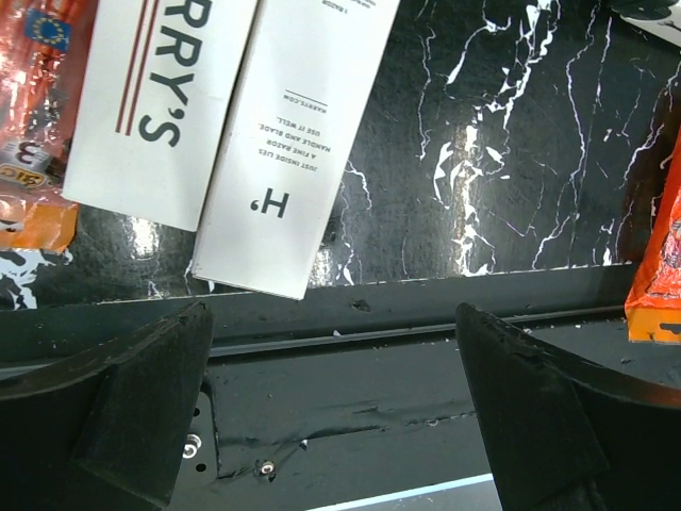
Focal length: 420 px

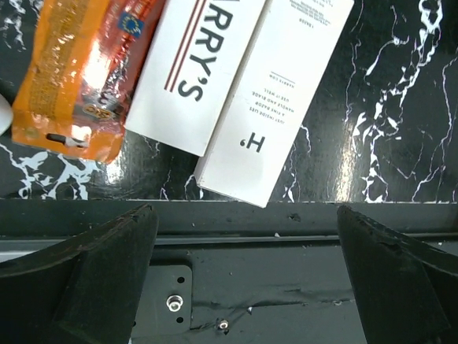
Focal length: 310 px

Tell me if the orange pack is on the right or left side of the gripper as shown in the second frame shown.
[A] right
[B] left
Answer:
[B] left
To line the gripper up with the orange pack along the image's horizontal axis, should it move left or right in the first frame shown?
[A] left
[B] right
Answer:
[B] right
